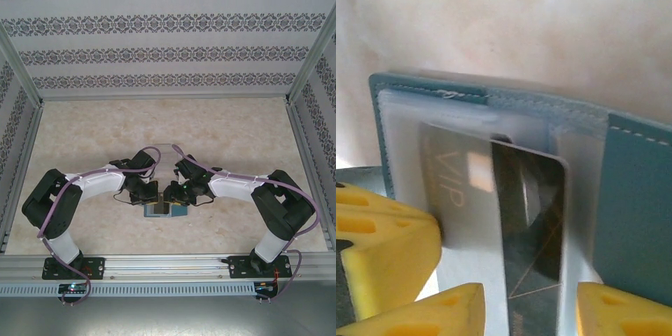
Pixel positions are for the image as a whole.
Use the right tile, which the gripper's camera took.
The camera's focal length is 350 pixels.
1. how far away is the spot at pixel (554, 229) from the camera in this shot
Report lengths in inches. Number only.
3.6
2. Is the spot at pixel (390, 19) in front of the spot at pixel (596, 295), as seen from the camera? Yes or no?
no
3. Distance from camera: which is greater, the spot at pixel (388, 73) or the dark card at (528, 208)?
spot at pixel (388, 73)
4. Compute the depth of the spot at pixel (565, 99) in camera coordinates. Report lengths in inches. Number only.
3.5
5. Can you estimate how far the dark card at (528, 208) is from the spot at pixel (554, 229)? Report lengths in inches. Number only.
0.3
